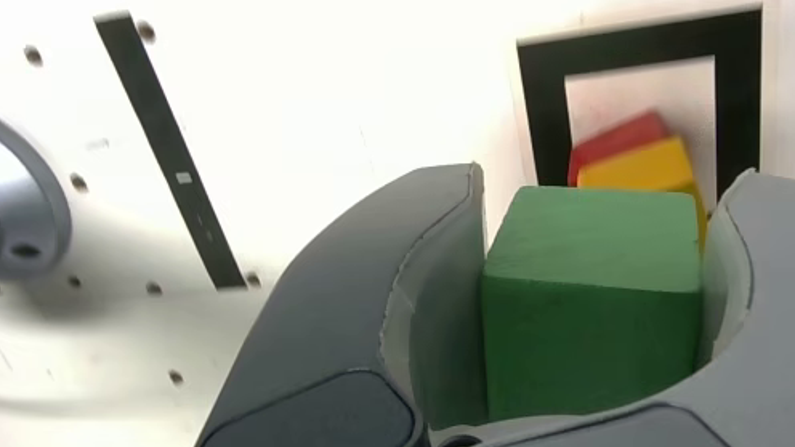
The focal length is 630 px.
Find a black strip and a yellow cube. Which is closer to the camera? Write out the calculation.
Black strip: pixel (119, 31), depth ≈ 28.6 cm
Yellow cube: pixel (659, 167), depth ≈ 22.0 cm
Depths: 22.0 < 28.6
Answer: yellow cube
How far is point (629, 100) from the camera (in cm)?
26.8
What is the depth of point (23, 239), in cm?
33.1
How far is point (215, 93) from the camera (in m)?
0.294
